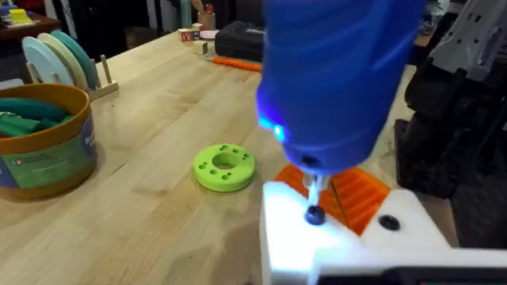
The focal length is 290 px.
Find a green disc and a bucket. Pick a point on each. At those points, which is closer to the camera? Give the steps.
Green disc: pixel (224, 162), depth: about 42.7 cm
Bucket: pixel (48, 157), depth: about 32.7 cm
Comparison: 32.7 < 42.7
Closer: bucket
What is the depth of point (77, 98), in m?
0.404
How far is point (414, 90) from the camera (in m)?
0.398
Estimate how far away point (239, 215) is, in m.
0.358
